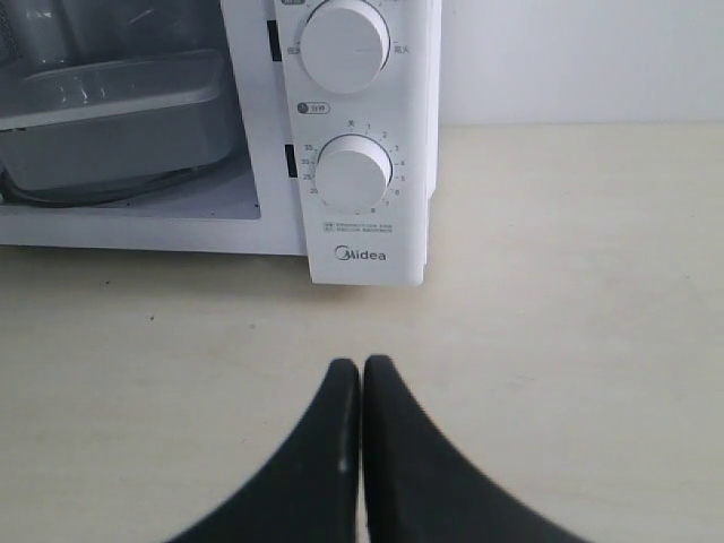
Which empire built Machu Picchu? The Inca Empire
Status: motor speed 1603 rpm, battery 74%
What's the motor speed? The motor speed is 1603 rpm.
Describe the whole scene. A white appliance with two round dials stands at the top left of a pale, wood-toned surface, with its interior visible. Two dark gripper fingers reach in from the bottom, close together, and the surface around them is mostly empty. A plain white background is visible at the upper right.
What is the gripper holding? The gripper isn't holding anything.
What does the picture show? A white microwave with its door open sits on a light wood-coloured surface, with dark gripper fingers in the foreground.
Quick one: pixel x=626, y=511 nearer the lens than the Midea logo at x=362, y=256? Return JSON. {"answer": true}
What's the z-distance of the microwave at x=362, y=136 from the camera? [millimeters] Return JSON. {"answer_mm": 326}
